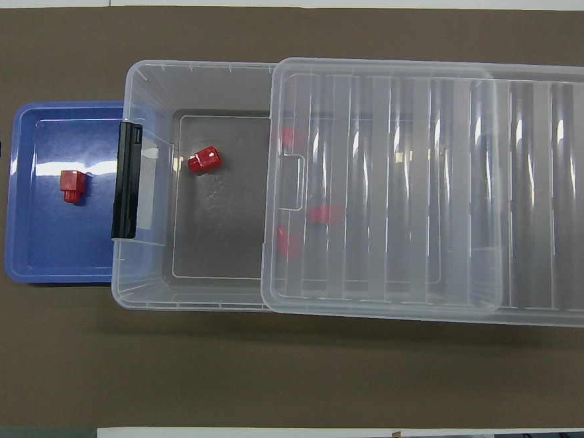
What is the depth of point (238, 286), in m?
0.840
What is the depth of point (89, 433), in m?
0.810
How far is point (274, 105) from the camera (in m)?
0.693
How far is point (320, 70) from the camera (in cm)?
69.9
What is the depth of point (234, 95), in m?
0.881
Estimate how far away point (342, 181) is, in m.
0.681
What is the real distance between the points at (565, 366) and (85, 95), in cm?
102.7
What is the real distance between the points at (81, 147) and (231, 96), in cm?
30.2
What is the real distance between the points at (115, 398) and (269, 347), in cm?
28.8
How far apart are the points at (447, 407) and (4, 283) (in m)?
0.837
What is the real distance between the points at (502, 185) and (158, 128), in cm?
61.0
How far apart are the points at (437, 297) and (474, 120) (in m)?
0.275
